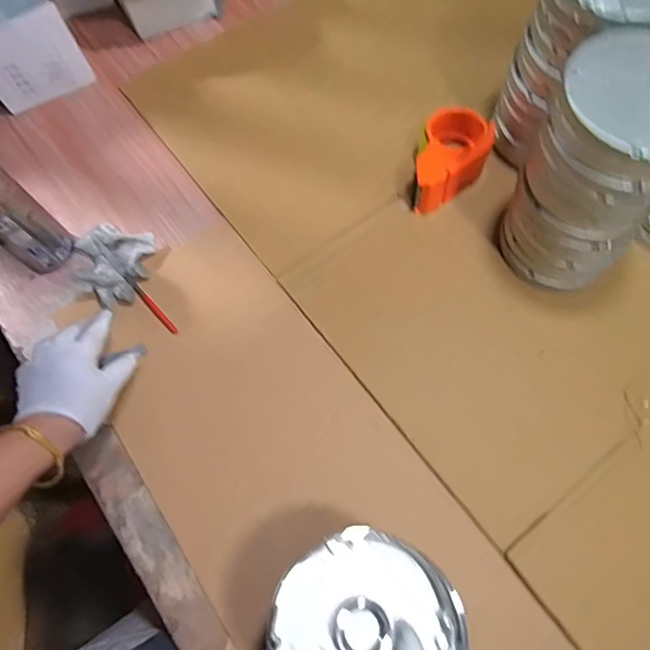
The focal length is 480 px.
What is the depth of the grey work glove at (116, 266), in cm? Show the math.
Edge pixels: (108, 223), (108, 308)
Real size ≈ 10.2 cm
Size in the image = 308 − 223 = 85 px
Depth = focal length × real size / size in the image = 480 × 10.2 / 85 = 57.6 cm
